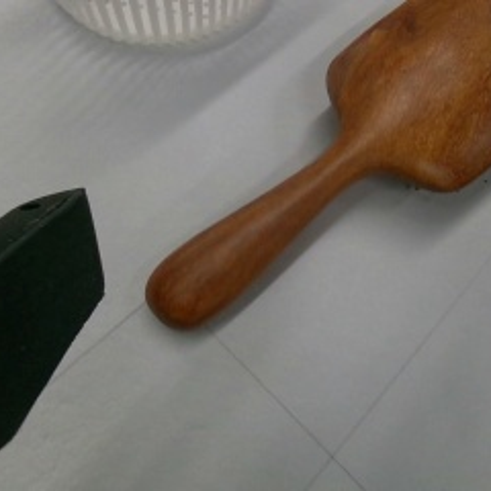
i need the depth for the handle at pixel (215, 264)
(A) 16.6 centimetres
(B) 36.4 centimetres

A

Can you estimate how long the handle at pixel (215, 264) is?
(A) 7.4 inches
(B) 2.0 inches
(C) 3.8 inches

C

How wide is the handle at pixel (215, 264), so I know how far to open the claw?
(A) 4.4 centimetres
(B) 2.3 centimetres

B

